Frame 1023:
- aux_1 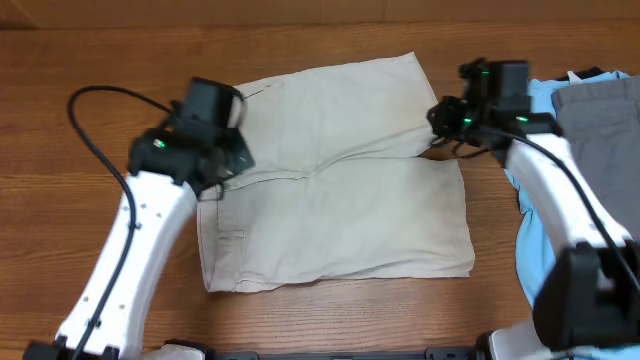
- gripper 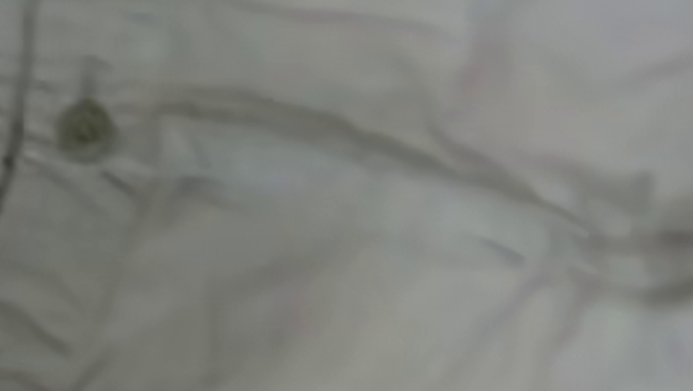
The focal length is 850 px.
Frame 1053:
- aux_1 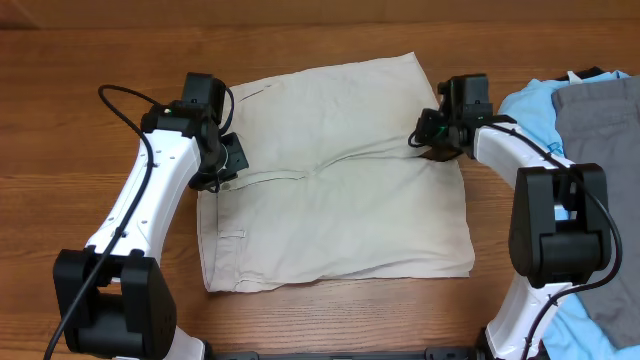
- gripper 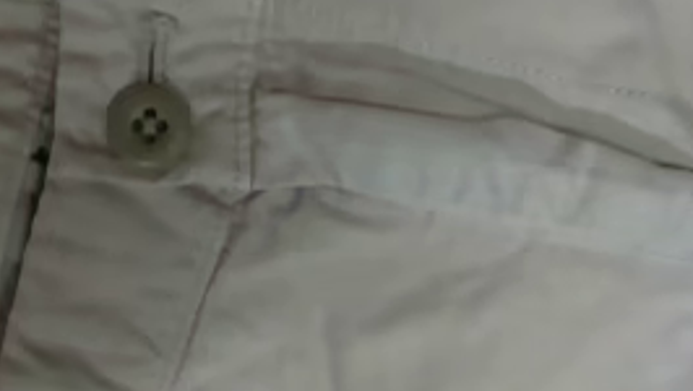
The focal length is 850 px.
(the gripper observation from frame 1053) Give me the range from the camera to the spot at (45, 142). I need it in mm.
185

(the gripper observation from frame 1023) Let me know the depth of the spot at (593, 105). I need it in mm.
308

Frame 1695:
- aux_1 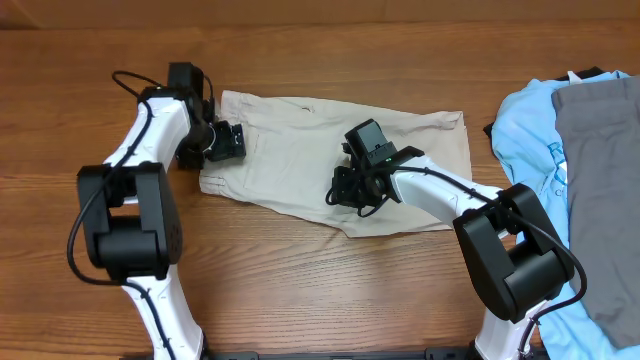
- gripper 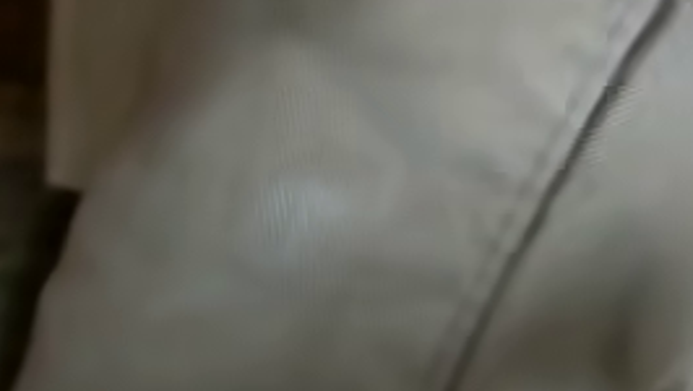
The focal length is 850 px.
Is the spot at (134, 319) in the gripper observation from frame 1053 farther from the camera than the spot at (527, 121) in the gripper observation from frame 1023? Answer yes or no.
No.

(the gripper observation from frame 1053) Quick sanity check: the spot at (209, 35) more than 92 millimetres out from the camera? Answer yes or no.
Yes.

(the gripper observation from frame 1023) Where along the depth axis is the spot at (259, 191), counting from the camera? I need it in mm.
282

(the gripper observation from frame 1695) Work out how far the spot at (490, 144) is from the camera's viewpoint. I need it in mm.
89

